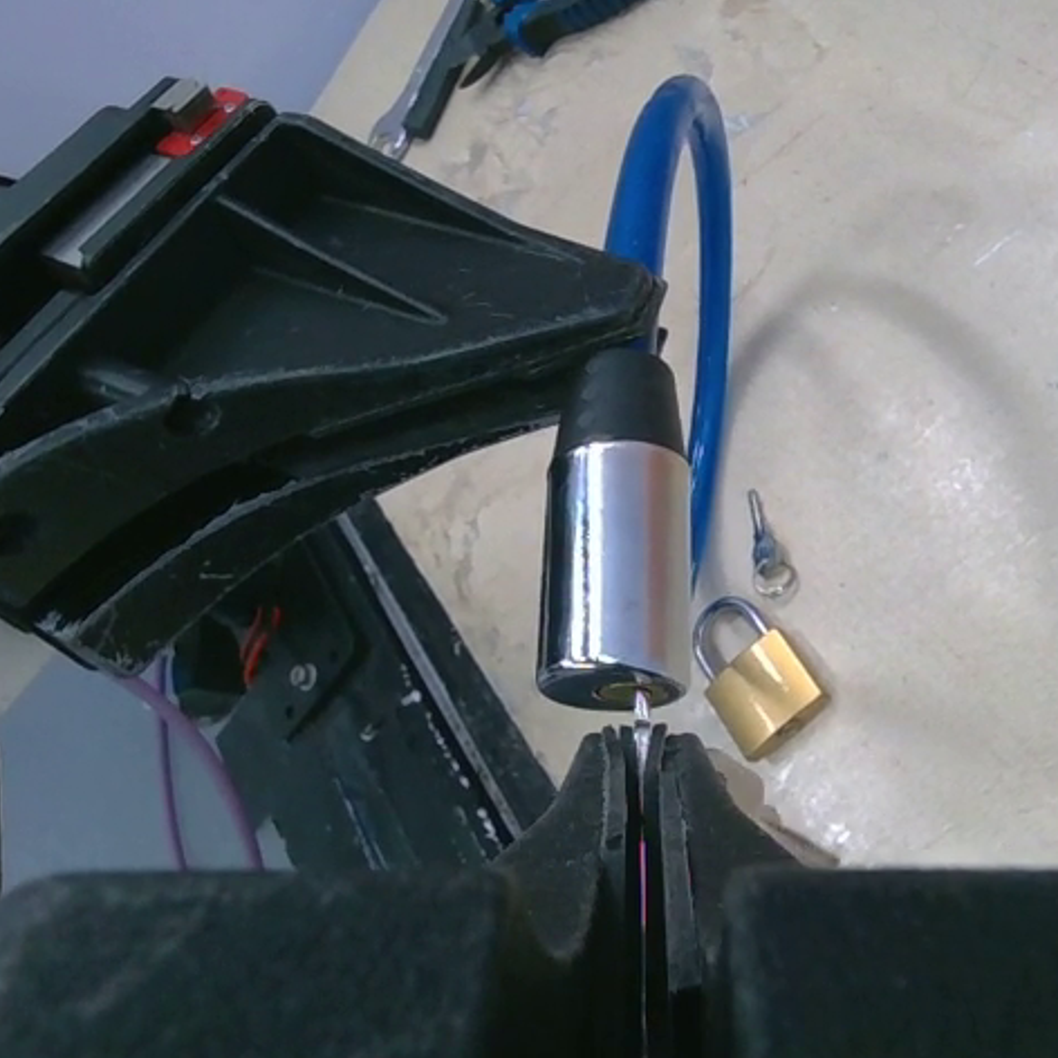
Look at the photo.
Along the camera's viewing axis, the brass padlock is 33.8 centimetres out.
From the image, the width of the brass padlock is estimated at 3.5 centimetres.
